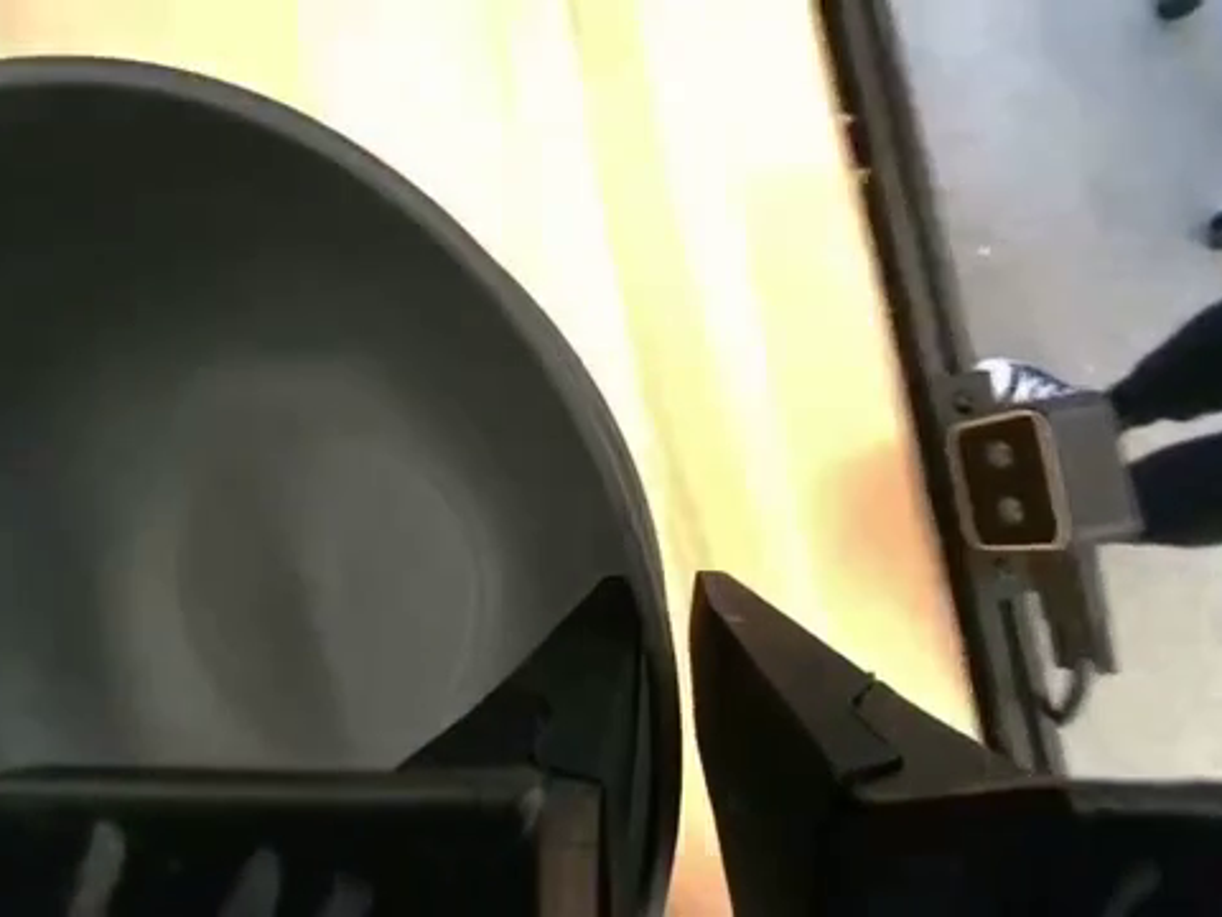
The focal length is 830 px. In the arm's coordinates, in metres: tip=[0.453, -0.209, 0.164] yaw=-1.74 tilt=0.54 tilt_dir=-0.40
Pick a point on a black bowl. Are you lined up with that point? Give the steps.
Black bowl: pixel (207, 497)
Going straight down, the gripper lands at: (554, 610)
Gap right in the image ≈ -0.071 m
Gap up in the image ≈ 0.019 m
Image right, in the arm's axes = (cos(yaw), sin(yaw)) = (cos(-1.74), sin(-1.74)) = (-0.168, -0.986)
Image up, in the arm's axes = (-sin(yaw), cos(yaw)) = (0.986, -0.168)
Move = gap right * image right + gap up * image up = -0.071 * (-0.168, -0.986) + 0.019 * (0.986, -0.168) = (0.031, 0.067) m
Target = tip + move = (0.453, -0.209) + (0.031, 0.067) = (0.484, -0.142) m
Length of the move = sqrt(0.031^2 + 0.067^2) = 0.074 m
Lined up (within 0.02 m)? 0.074 >= 0.02, so no
